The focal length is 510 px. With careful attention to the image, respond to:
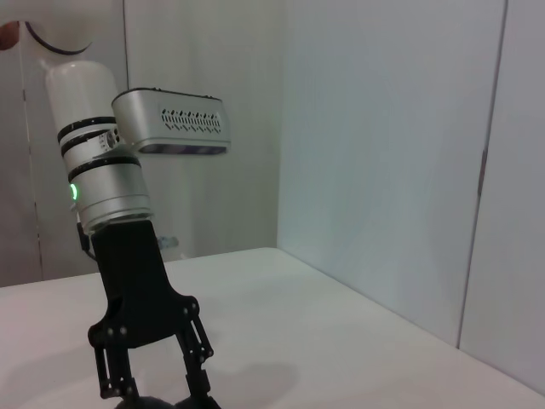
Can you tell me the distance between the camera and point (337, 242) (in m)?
0.748

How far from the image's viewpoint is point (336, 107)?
0.724 meters

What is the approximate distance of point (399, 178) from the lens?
634mm

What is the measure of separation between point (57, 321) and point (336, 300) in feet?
1.127

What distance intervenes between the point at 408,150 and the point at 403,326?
21.3 cm

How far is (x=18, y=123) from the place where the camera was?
1674mm

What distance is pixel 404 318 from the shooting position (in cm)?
64.9

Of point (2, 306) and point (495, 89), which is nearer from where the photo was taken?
point (495, 89)

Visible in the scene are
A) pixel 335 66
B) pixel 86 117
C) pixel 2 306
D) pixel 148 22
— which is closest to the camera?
pixel 86 117

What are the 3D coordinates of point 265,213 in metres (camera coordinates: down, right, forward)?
(0.017, -0.030, 1.235)

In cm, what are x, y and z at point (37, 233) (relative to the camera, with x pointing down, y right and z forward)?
(9.7, -83.6, 181.3)

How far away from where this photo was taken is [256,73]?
47.15 inches

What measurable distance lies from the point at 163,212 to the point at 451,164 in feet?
4.329

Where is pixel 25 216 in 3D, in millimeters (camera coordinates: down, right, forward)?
(34, -861, 1780)

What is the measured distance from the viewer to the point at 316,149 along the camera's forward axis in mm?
771

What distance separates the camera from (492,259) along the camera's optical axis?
21.08 inches

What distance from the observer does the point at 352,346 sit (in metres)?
0.573

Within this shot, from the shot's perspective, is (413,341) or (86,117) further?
(413,341)

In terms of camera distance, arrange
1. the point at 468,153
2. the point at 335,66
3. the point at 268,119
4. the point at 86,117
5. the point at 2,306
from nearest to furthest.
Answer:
the point at 86,117
the point at 468,153
the point at 2,306
the point at 335,66
the point at 268,119

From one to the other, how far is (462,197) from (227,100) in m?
0.869

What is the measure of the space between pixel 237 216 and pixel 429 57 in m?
0.837

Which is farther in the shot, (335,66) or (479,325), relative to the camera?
(335,66)

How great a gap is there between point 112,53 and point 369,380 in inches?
61.83
